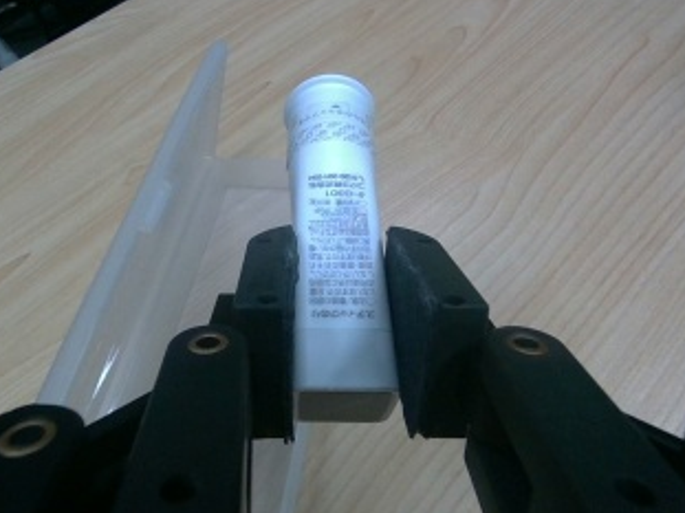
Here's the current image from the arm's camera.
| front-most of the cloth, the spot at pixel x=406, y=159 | no cloth in this image |
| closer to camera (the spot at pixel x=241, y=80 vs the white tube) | the white tube |
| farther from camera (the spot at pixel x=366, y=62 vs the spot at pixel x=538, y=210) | the spot at pixel x=366, y=62 |
